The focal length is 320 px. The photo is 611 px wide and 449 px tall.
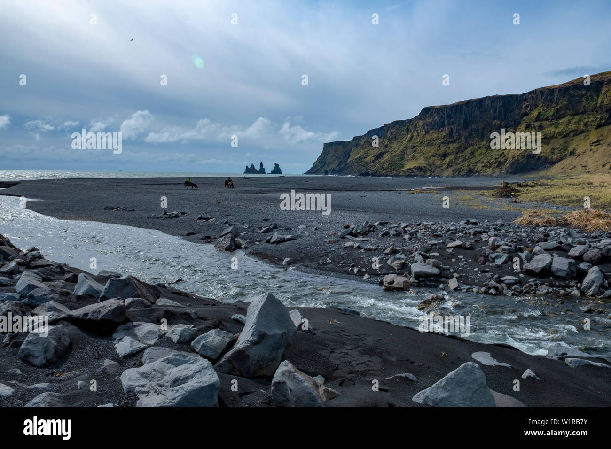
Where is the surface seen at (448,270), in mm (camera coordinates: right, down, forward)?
(4342, 1390, 9859)

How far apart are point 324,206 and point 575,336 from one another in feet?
73.8

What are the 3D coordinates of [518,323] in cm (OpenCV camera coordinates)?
(445, 206, 678)

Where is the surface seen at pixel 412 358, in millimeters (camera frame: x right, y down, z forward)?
(1568, 1953, 4746)

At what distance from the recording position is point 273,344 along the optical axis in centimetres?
383

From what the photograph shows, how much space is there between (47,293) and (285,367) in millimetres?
4519

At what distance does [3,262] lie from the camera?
7.43 m

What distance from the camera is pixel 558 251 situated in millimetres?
10164

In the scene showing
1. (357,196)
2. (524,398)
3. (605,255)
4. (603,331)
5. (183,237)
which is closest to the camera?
(524,398)

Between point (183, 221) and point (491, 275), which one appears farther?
point (183, 221)

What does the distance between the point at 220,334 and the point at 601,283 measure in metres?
9.67

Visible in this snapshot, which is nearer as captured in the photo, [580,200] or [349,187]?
[580,200]

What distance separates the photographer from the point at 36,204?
2875 cm

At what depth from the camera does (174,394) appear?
2.84 m

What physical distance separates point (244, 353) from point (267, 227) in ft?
41.8

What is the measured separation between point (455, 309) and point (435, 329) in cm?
149

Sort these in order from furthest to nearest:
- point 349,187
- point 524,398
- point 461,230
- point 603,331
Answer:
point 349,187 → point 461,230 → point 603,331 → point 524,398

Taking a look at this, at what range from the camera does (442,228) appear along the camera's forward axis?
44.3ft

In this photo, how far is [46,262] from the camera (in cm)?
799

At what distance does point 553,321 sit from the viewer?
689 cm

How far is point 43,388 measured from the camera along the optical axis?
10.1 feet

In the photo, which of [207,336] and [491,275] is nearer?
[207,336]
